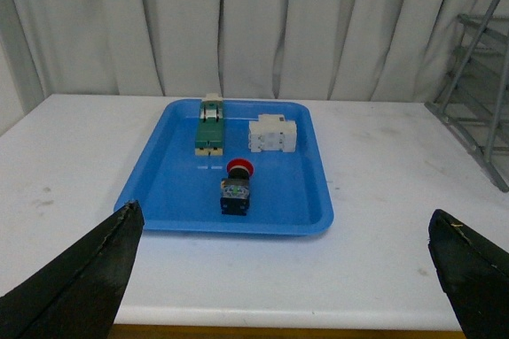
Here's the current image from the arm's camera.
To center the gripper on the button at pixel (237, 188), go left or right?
left
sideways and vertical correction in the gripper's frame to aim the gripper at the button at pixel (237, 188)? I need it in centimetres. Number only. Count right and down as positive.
-2.2, 22.4
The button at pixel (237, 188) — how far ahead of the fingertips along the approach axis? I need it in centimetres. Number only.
28.5
